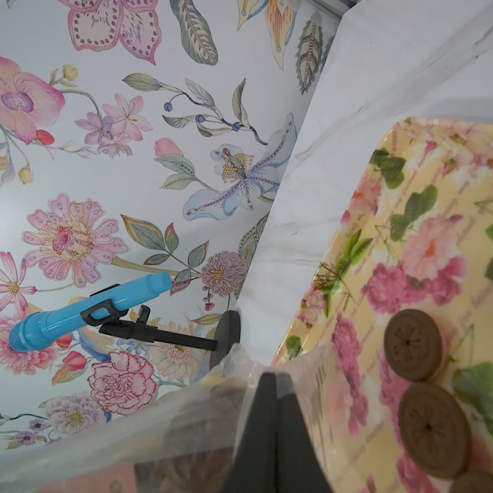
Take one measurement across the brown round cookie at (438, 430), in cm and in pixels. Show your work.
Actual size ~ 2.8 cm
Opposite edges: (399, 430), (469, 430)
Size in the image = 469 - 399 = 70 px
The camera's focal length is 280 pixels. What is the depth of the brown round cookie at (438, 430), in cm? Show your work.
Depth = focal length * actual size / size in the image = 280 * 2.8 / 70 = 11.2 cm
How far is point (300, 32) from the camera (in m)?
0.417
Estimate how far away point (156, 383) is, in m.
0.584
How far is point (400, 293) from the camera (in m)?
0.150
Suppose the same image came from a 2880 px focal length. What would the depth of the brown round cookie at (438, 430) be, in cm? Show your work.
Depth = focal length * actual size / size in the image = 2880 * 2.8 / 70 = 115.2 cm
